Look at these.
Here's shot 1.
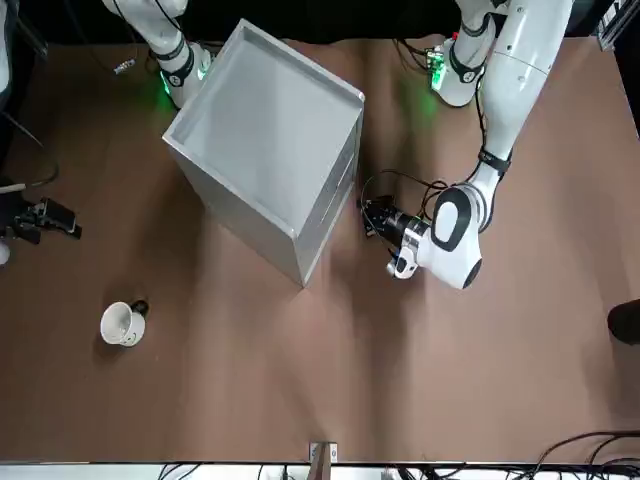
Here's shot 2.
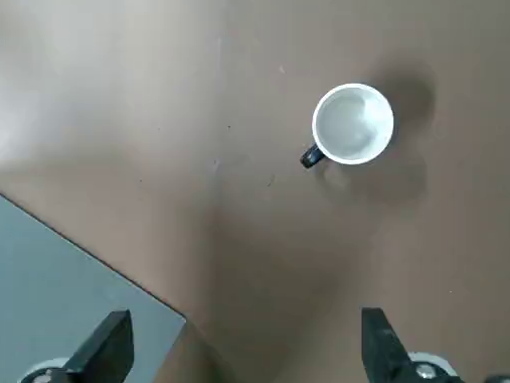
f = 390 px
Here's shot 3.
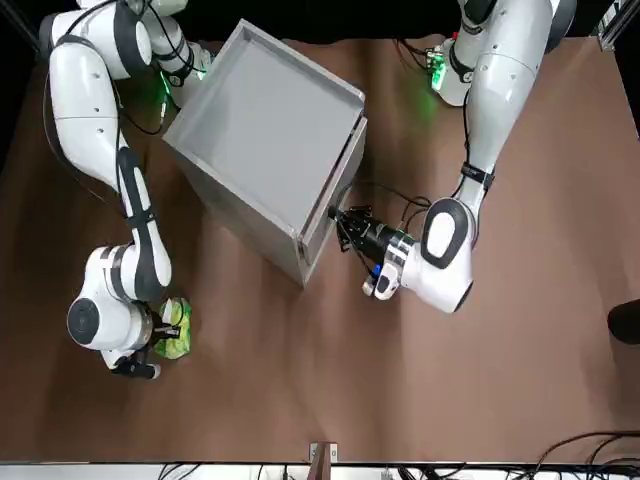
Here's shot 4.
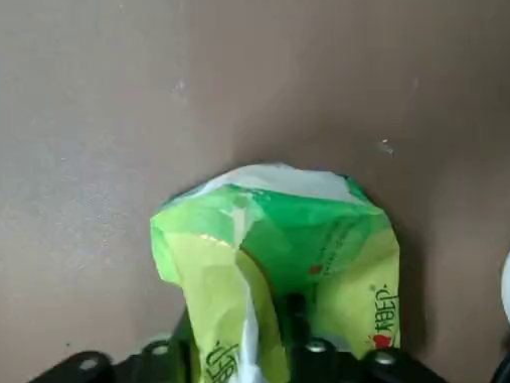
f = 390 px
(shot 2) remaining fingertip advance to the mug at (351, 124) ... 16 inches
